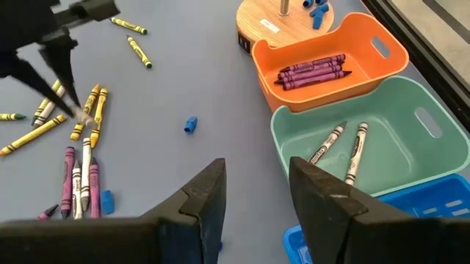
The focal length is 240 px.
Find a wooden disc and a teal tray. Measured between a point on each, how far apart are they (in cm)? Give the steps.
Wooden disc: at (261, 25), depth: about 33.5 cm
Teal tray: at (416, 146), depth: about 24.3 cm
Gap in the image plane: about 22.2 cm
Depth gap = 33.5 - 24.3 = 9.2 cm
Straight-line distance = sqrt(gap in the image plane^2 + depth gap^2) = sqrt(22.2^2 + 9.2^2) = 24.0 cm
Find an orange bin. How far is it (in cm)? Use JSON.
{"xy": [361, 39], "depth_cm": 30.1}
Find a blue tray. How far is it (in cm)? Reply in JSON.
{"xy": [436, 198], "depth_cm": 20.5}
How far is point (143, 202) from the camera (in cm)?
26.0
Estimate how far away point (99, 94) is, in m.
0.344
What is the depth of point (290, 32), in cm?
32.2
